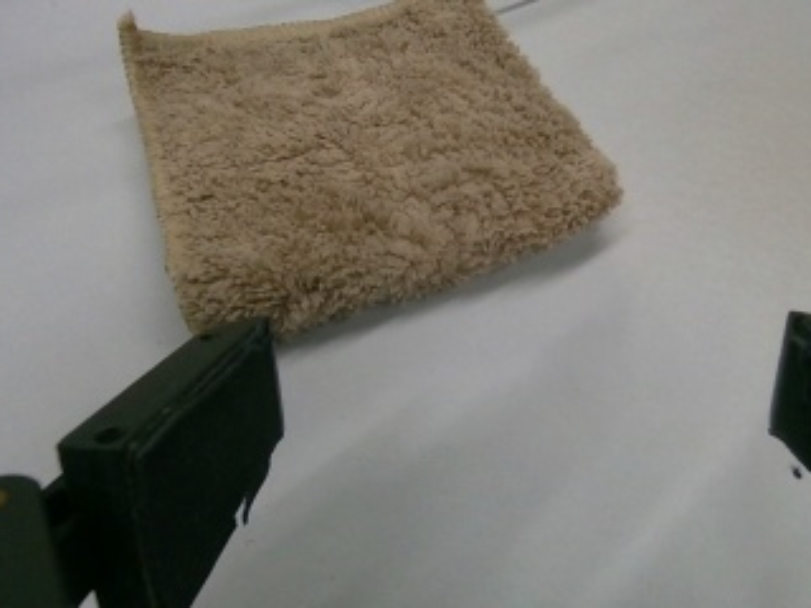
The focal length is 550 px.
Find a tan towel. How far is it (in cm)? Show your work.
Pixel: (373, 160)
Opposite edges: (153, 187), (555, 103)
Apparent size = √((555 − 153)² + (187 − 103)²) = 411 px
Actual size ≈ 12.6 cm
Depth = focal length × actual size / apparent size = 550 × 12.6 / 411 = 16.9 cm
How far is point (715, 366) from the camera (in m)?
0.154
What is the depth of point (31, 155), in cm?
17.7
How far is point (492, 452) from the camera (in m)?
0.135
